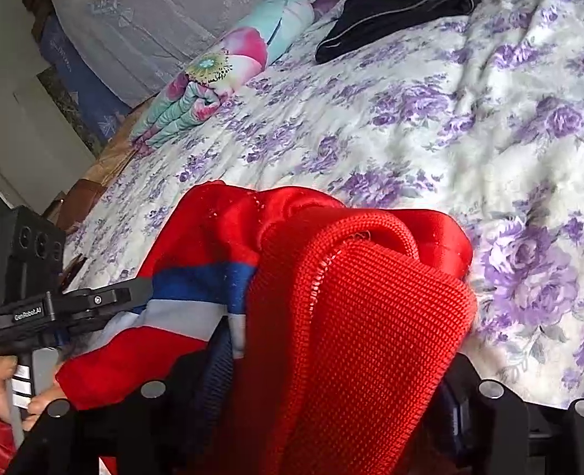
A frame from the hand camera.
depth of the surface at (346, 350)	8 centimetres
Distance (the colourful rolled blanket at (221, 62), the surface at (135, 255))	40 centimetres
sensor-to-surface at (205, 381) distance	8 centimetres
